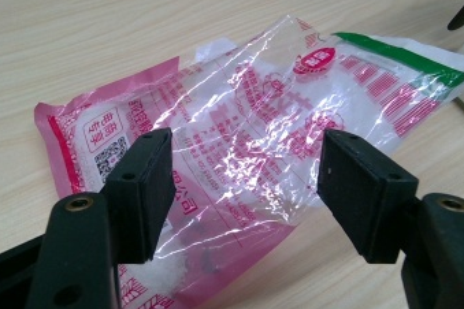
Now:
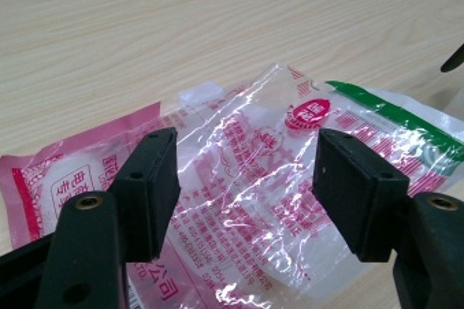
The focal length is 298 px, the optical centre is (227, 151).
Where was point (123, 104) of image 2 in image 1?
[143, 65]
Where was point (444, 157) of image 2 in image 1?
[439, 87]
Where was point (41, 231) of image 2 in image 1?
[76, 167]
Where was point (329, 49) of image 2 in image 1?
[337, 15]
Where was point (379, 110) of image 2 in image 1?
[382, 51]
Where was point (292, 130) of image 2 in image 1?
[299, 76]
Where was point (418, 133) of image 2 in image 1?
[416, 69]
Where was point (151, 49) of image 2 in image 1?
[167, 18]
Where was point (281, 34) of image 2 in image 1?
[290, 2]
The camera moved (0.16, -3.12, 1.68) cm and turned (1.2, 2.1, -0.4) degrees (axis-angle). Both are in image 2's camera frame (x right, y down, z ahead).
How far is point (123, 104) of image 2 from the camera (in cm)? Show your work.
Match in image 1: (143, 65)
Lens distortion: small
With the camera's turn undone = (143, 65) rotated by (-1.2, -2.1, 0.4) degrees = (132, 70)
Parallax in y = 70 − 104 = -34 px
Pixels from centre = 70 − 151 = -81 px
Depth = (focal length × move down − pixels from centre × move ahead) ÷ parallax = (298 × (-3.12) − (-81) × 1.68) ÷ (-34) = (-929.76 − (-136.08)) ÷ (-34) = -793.68 ÷ (-34) = 23.3 cm
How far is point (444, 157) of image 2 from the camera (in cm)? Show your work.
Match in image 1: (439, 87)
Lens distortion: small
With the camera's turn undone = (439, 87) rotated by (-1.2, -2.1, 0.4) degrees = (423, 96)
Parallax in y = 96 − 157 = -61 px
Pixels from centre = 96 − 151 = -55 px
Depth = (focal length × move down − pixels from centre × move ahead) ÷ parallax = (298 × (-3.12) − (-55) × 1.68) ÷ (-61) = (-929.76 − (-92.4)) ÷ (-61) = -837.36 ÷ (-61) = 13.7 cm
